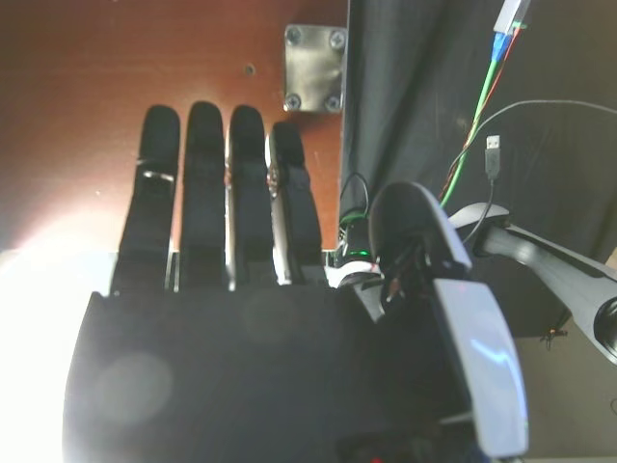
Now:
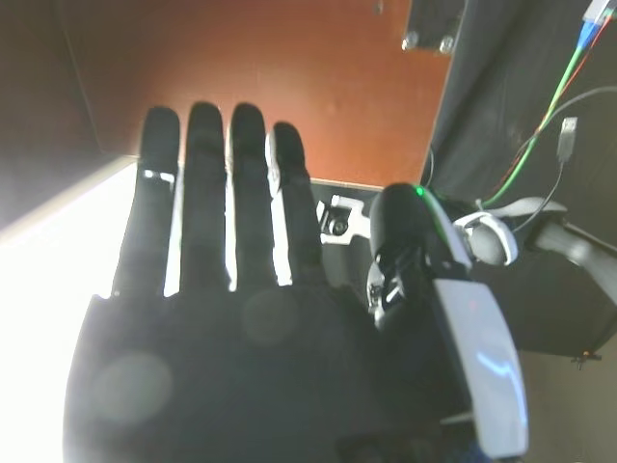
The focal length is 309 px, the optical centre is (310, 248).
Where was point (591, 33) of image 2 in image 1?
[503, 44]
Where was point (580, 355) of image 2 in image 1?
[548, 333]
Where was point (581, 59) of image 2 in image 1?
[497, 72]
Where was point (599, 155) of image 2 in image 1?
[535, 147]
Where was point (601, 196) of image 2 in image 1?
[543, 185]
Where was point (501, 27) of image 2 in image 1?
[424, 34]
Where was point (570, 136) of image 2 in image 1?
[495, 154]
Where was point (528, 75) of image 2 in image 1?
[458, 78]
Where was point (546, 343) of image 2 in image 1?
[513, 329]
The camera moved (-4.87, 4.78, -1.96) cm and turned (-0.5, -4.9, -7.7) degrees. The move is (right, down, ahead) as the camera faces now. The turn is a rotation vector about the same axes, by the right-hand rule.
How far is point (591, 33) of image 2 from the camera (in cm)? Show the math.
Match in image 1: (503, 44)
Lens distortion: too large to triangulate
Depth ~ 29.9 cm
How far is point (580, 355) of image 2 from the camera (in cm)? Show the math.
Match in image 1: (548, 333)
Lens distortion: too large to triangulate
Depth ~ 101.7 cm
